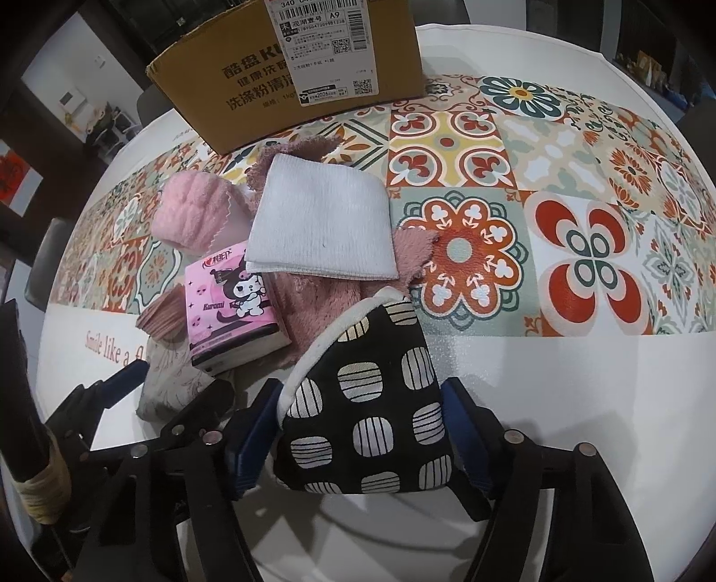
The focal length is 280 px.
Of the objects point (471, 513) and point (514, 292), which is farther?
point (514, 292)

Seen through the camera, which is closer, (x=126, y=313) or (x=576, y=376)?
(x=576, y=376)

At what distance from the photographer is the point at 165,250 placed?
8.73 inches

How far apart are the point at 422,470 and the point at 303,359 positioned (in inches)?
2.60

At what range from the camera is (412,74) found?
0.176 meters

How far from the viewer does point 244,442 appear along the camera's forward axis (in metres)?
0.072

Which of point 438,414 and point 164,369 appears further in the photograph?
point 164,369

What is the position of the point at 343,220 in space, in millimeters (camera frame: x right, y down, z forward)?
(-10, -47, 144)

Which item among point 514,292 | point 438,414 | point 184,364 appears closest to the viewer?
point 438,414

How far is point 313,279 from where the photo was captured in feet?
0.438

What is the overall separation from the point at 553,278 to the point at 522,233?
0.033 m

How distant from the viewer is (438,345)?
0.442 ft

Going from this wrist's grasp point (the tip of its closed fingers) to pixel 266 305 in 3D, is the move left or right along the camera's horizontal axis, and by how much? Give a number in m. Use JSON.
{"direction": "left", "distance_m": 0.050}

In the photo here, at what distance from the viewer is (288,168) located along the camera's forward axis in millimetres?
146

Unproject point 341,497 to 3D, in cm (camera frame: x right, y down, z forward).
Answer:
(-1.1, 10.0, 12.1)

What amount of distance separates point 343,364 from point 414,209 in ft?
0.366

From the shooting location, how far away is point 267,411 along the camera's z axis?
0.091 meters

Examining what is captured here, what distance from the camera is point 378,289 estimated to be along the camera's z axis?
0.467 feet

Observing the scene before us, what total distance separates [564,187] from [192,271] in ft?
0.838

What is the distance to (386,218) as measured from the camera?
0.156 m

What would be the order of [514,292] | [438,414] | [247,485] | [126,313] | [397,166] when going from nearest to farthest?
[247,485]
[438,414]
[514,292]
[397,166]
[126,313]

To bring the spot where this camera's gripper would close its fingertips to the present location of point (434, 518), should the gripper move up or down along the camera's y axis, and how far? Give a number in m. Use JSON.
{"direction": "down", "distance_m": 0.069}

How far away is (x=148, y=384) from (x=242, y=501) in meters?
0.106

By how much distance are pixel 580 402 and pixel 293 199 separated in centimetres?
19.1

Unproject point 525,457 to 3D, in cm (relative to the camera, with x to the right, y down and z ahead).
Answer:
(4.7, 4.3, 6.1)

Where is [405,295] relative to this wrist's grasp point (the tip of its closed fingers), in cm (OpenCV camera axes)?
(2.1, -4.3, 1.1)

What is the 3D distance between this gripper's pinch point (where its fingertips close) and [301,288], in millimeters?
64
